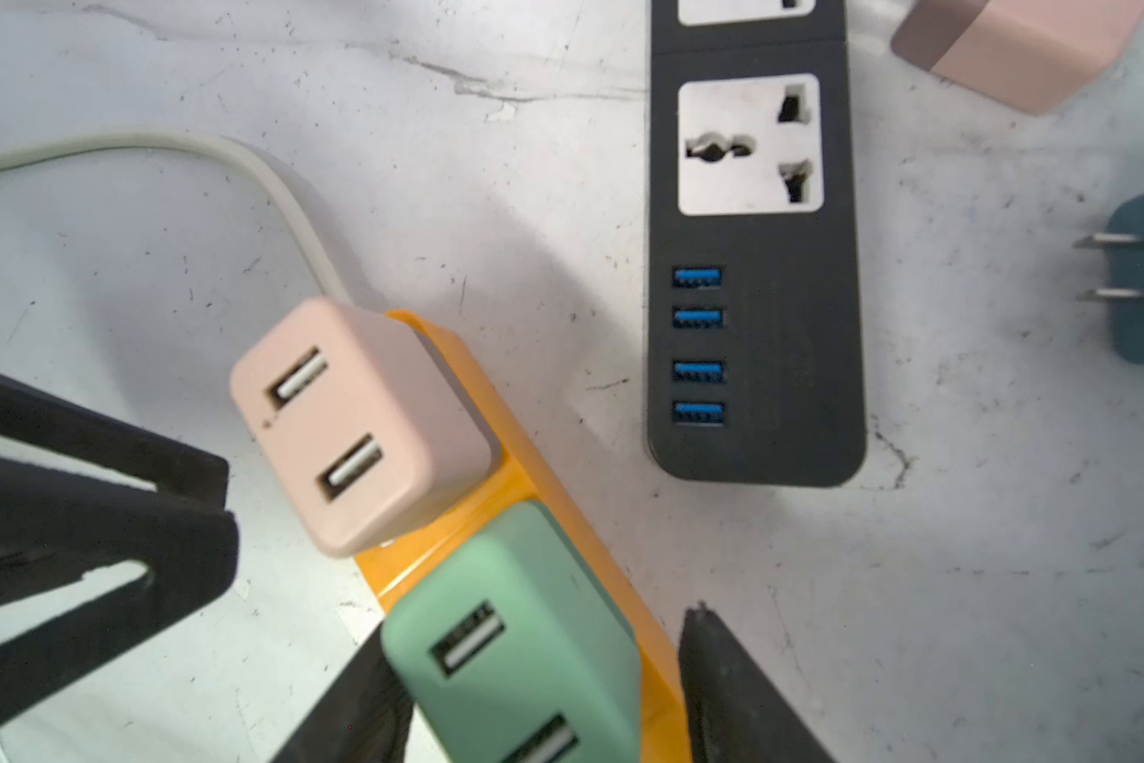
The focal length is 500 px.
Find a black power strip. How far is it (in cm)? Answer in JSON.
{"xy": [756, 345], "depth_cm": 11.9}
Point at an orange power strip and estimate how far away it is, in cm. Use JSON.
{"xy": [395, 566], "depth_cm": 12.6}
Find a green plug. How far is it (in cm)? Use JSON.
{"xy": [509, 640], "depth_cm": 7.5}
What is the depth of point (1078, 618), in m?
0.127
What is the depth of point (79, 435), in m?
0.115
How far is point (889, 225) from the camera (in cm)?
14.7
